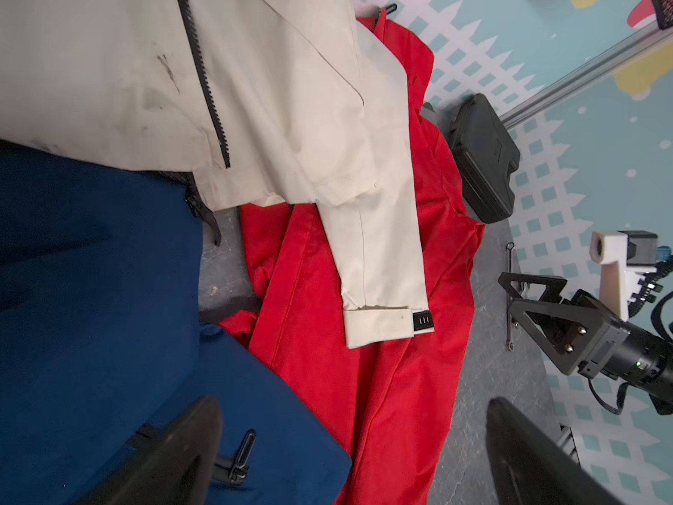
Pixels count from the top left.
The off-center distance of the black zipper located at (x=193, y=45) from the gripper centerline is 4.6 inches left.
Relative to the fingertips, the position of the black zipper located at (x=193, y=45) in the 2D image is higher.
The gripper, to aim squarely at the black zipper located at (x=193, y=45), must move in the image up.
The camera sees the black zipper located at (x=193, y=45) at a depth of 8.4 inches.
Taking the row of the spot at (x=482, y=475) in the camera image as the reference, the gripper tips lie above it.
